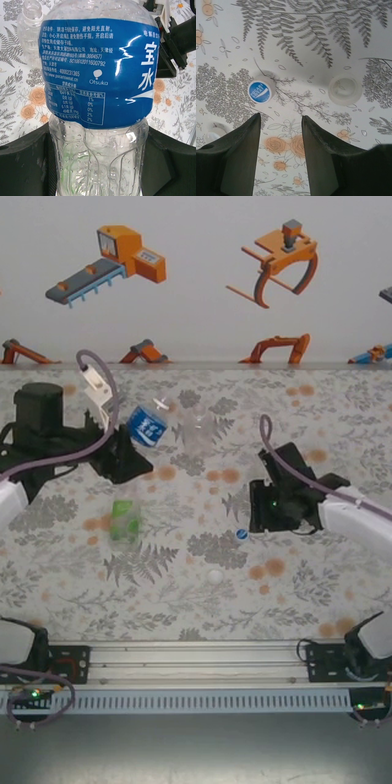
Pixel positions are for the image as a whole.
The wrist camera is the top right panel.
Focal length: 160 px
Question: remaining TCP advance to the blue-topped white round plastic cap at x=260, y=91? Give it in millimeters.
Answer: 39 mm in the pointing direction.

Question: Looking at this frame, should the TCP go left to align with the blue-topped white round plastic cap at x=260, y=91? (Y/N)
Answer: Y

